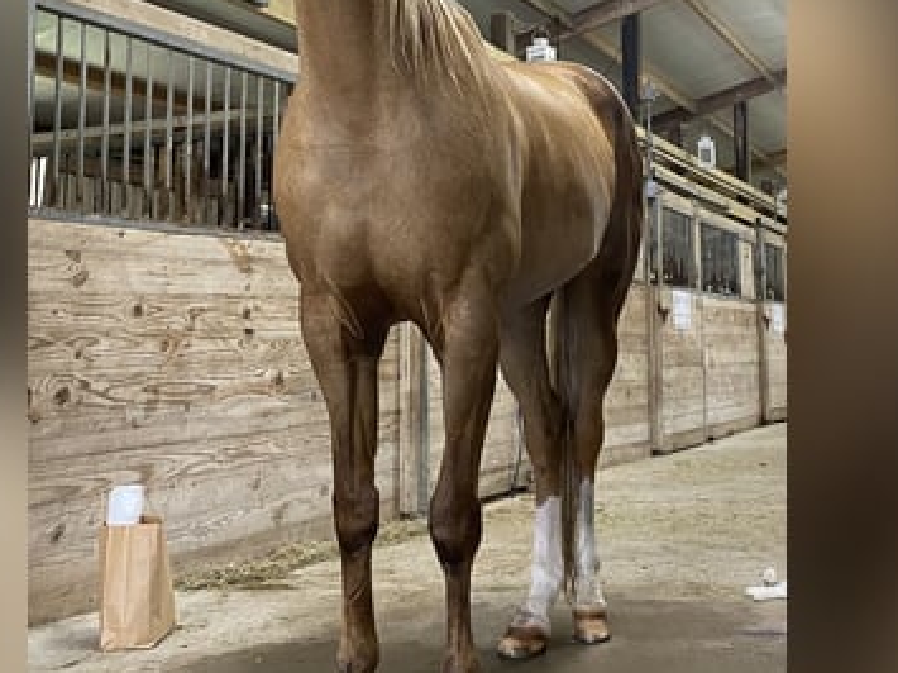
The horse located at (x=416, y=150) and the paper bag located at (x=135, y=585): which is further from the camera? paper bag
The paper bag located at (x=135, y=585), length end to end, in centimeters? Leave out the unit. 27.6
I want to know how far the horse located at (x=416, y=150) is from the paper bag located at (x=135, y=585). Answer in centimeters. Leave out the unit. 138.5
